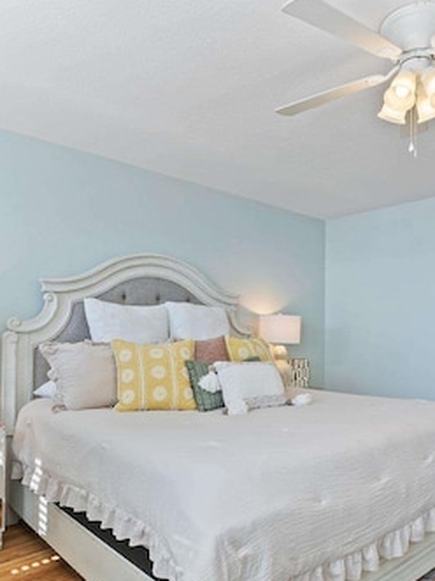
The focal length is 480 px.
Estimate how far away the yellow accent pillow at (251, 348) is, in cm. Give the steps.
Edge pixels: (225, 348), (271, 348)
Actual size ≈ 29.9 cm
Size in the image = 271 − 225 = 46 px
Distance = focal length × actual size ÷ size in the image = 480 × 29.9 ÷ 46 = 312.0 cm
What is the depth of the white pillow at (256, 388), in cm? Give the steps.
Edge pixels: (221, 388), (285, 388)
Actual size ≈ 36.9 cm
Size in the image = 285 − 221 = 64 px
Distance = focal length × actual size ÷ size in the image = 480 × 36.9 ÷ 64 = 276.8 cm
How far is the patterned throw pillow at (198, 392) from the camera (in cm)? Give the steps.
Edge pixels: (198, 360), (211, 411)
Actual size ≈ 29.5 cm
Size in the image = √((211 − 198)² + (411 − 360)²) = 53 px
Distance = focal length × actual size ÷ size in the image = 480 × 29.5 ÷ 53 = 267.2 cm
